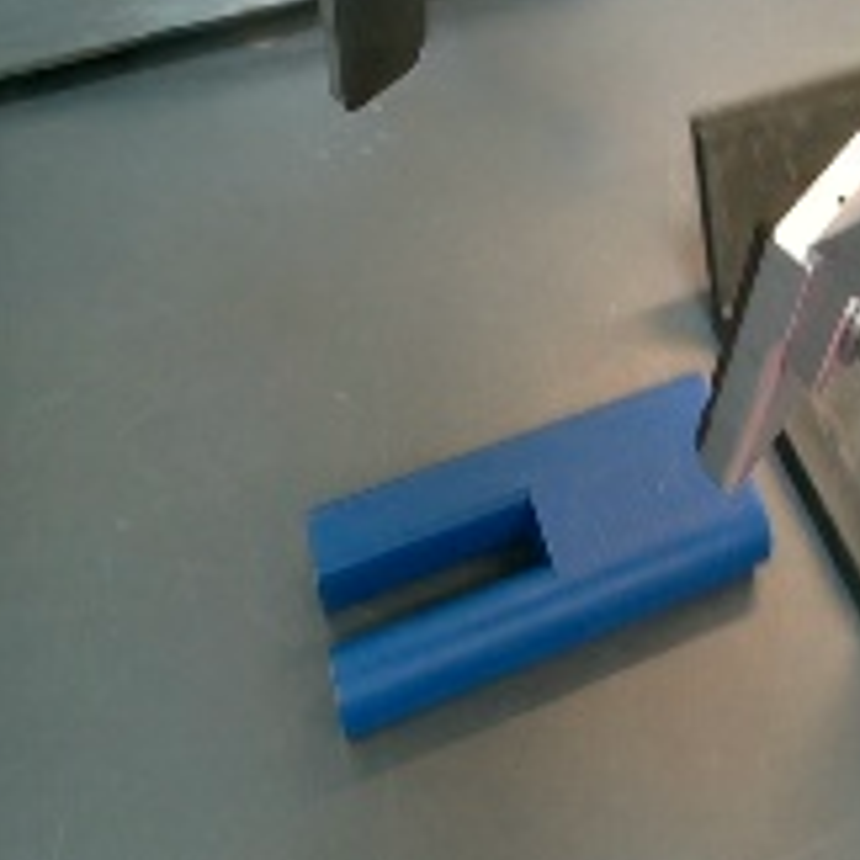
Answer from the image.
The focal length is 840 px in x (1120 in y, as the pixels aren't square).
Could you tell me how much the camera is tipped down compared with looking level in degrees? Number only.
54

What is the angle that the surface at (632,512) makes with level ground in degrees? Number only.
0

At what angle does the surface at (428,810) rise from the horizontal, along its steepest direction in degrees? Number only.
0

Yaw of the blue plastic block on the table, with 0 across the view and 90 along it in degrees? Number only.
16

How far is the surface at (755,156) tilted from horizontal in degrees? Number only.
49

